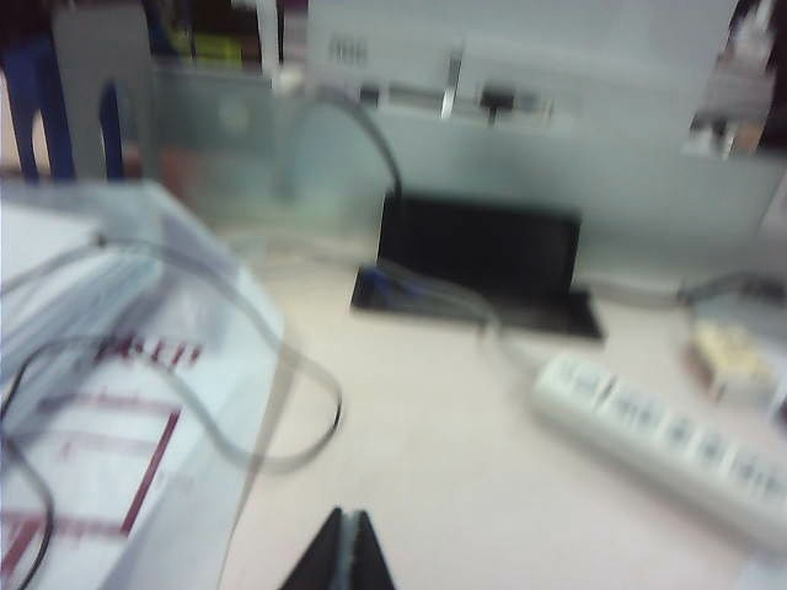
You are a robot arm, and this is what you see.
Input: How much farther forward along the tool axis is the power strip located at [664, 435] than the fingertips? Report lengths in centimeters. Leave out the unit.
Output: 24
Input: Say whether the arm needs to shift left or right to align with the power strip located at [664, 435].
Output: right
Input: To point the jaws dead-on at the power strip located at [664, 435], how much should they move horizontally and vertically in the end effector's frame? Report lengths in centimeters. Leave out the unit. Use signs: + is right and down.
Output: 20, 21
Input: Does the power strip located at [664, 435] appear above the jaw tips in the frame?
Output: yes
